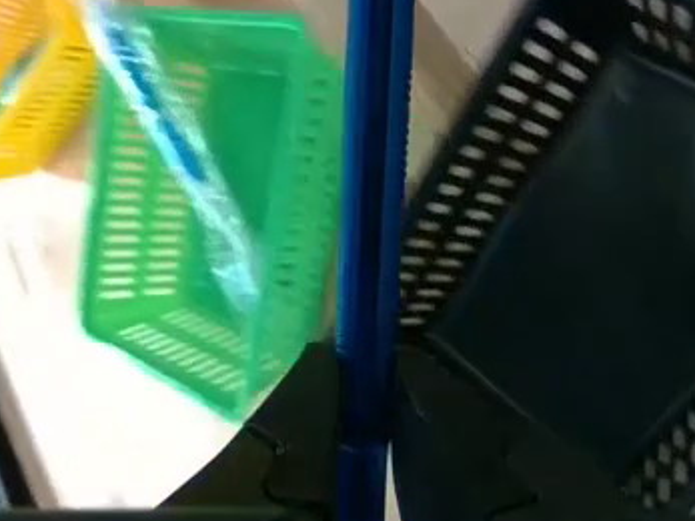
The three-part move needed to put the fingertips on the slim blue stick near [361, 149] is 0.3cm to the left, 4.1cm up and 0.4cm back.
